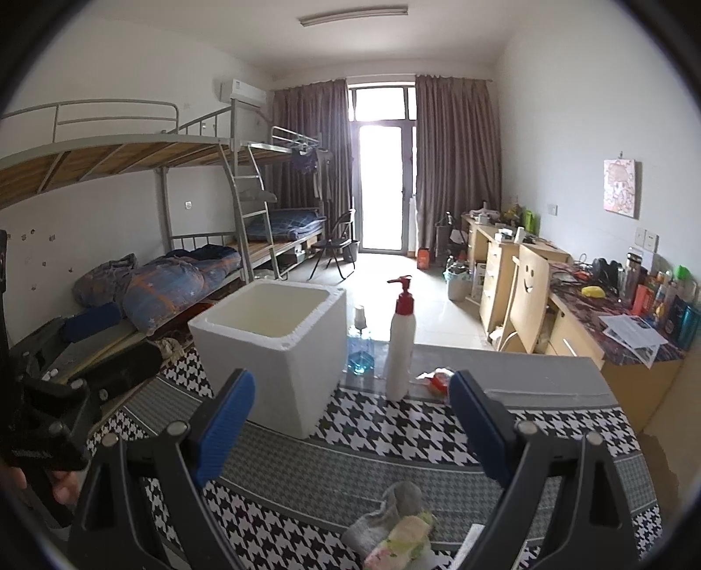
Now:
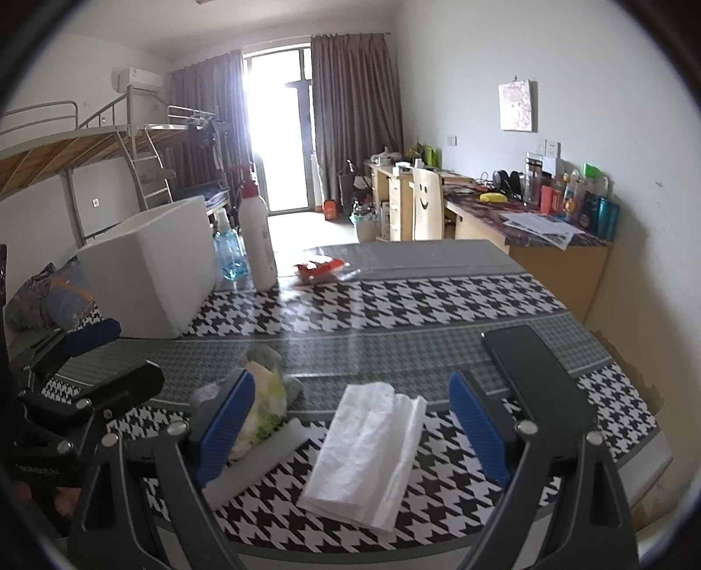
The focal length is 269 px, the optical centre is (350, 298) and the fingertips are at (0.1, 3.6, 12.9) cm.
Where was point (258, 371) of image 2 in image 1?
[419, 525]
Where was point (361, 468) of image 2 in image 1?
out of view
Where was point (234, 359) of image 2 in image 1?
[371, 482]
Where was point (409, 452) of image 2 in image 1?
out of view
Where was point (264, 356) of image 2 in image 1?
[410, 495]
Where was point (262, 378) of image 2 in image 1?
[420, 530]
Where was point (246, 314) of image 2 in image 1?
[379, 428]
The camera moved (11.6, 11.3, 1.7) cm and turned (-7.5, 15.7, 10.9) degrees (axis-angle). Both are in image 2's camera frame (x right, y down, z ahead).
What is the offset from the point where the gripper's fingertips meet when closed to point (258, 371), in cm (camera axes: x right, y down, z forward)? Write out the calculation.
Match in image 1: (419, 525)
Lens distortion: too large to triangulate
Depth ≈ 19.5 cm
Right of the camera ≈ -7.2 cm
Down from the camera ≈ 5.7 cm
Offset = (right, down, depth) − fingertips = (-7.2, 5.7, 19.5) − (0.1, 3.6, 12.9) = (-7.3, 2.1, 6.6) cm
Between the fingers? no
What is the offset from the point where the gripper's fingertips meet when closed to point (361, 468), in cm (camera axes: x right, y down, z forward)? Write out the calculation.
Match in image 1: out of view, so can't triangulate
Depth ≈ 15.6 cm
Right of the camera ≈ 0.7 cm
Down from the camera ≈ 11.5 cm
Offset = (right, down, depth) − fingertips = (0.7, 11.5, 15.6) − (0.1, 3.6, 12.9) = (0.6, 7.9, 2.7) cm
Between the fingers? no
